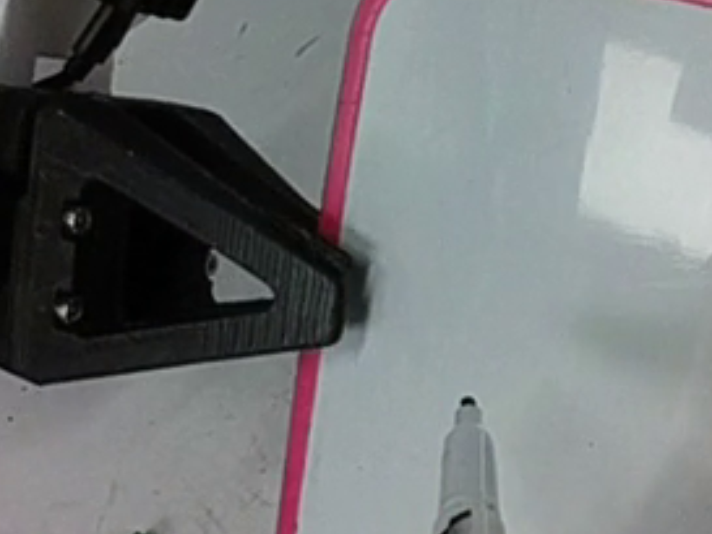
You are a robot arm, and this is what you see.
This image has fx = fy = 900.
- How much farther from the camera is the surface at (x=259, y=425) than the surface at (x=439, y=259)?
Options: 6.4 inches | 9.6 inches | 14.4 inches | 21.6 inches
- 9.6 inches
- What distance separates the surface at (x=207, y=376) from the camera?
Options: 11.6 inches | 17.7 inches | 7.5 inches | 4.9 inches
- 17.7 inches
- If I'm looking through this camera, how far away is the surface at (x=6, y=256)?
Options: 26.0 inches | 14.4 inches | 8.0 inches | 4.4 inches
- 8.0 inches
- I'd like to know which is nearer the camera: the surface at (x=455, y=246) or the surface at (x=608, y=113).
Options: the surface at (x=455, y=246) | the surface at (x=608, y=113)
- the surface at (x=608, y=113)
- The surface at (x=43, y=287) — depth?
Options: 5.5 inches | 2.7 inches | 8.0 inches | 3.8 inches
- 8.0 inches
- So how far is the surface at (x=439, y=259) from the surface at (x=43, y=287)?
Options: 2.0 inches | 3.6 inches
- 3.6 inches
